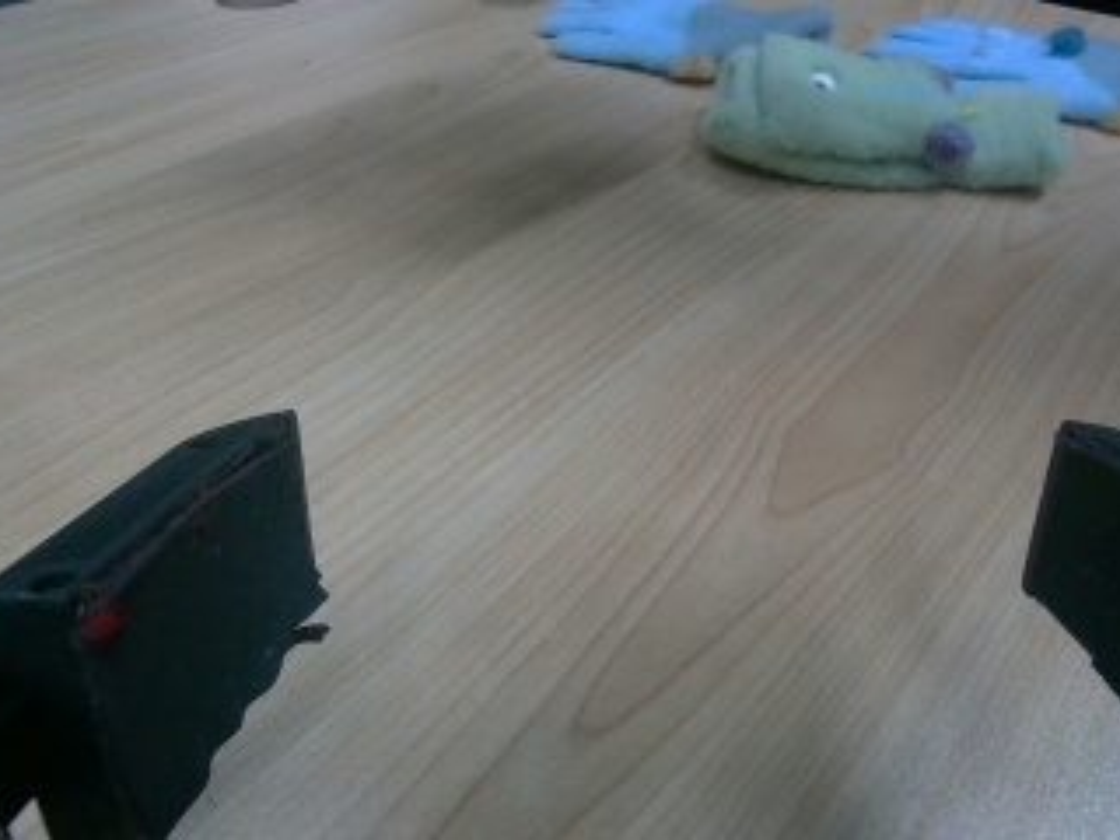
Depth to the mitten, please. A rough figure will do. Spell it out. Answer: twenty-four centimetres
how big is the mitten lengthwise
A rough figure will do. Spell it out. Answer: eleven centimetres
